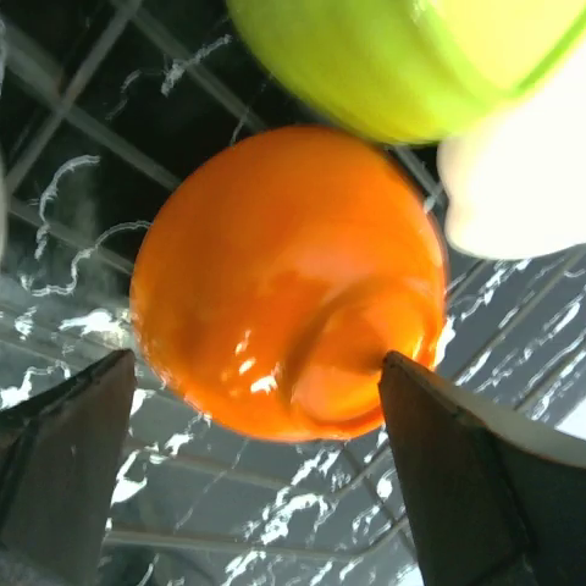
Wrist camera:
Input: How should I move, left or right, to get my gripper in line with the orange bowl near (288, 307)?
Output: right
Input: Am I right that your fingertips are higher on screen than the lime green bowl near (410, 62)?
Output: no
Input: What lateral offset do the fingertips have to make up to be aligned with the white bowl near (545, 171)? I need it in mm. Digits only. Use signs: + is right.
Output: 99
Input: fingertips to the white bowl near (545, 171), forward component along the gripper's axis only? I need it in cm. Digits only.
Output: 5.3
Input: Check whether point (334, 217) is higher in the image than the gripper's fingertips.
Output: yes
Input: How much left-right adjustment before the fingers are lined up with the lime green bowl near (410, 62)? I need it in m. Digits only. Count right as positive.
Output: 0.036
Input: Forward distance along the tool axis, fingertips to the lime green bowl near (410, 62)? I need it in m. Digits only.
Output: 0.024
